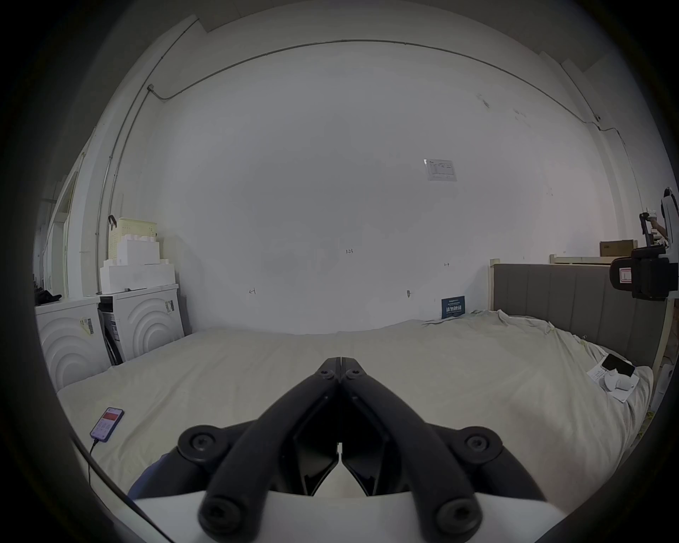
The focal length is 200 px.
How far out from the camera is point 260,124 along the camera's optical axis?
1.16 meters

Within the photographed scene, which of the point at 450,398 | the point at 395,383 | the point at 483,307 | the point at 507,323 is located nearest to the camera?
the point at 450,398

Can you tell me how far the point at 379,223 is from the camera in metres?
1.17

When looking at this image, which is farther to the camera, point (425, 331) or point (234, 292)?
point (234, 292)

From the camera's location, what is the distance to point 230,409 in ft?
1.38

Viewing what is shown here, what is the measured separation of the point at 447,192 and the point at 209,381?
1609 millimetres

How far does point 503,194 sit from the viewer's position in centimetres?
111.4

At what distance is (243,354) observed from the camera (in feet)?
2.66

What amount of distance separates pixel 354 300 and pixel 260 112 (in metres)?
1.59

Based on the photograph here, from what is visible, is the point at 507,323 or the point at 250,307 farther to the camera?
the point at 250,307

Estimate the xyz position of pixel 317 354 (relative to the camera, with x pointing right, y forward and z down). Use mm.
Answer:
(-97, 817, 357)

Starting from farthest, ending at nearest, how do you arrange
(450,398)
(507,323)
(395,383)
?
(507,323) > (395,383) > (450,398)

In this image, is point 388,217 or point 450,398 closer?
point 450,398

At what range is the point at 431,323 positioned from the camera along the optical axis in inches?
41.47

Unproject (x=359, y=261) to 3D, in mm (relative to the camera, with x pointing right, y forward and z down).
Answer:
(113, 1185, -62)

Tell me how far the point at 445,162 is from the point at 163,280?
6.973ft

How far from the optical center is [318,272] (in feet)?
3.93

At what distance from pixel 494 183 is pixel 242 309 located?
2.04 metres

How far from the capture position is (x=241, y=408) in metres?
0.43

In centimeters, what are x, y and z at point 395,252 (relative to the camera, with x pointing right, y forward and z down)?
(33.3, 117.4, -12.1)

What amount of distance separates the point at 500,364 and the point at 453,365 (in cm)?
17.3

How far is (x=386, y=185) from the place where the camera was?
115.8 centimetres

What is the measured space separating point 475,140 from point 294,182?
4.638ft
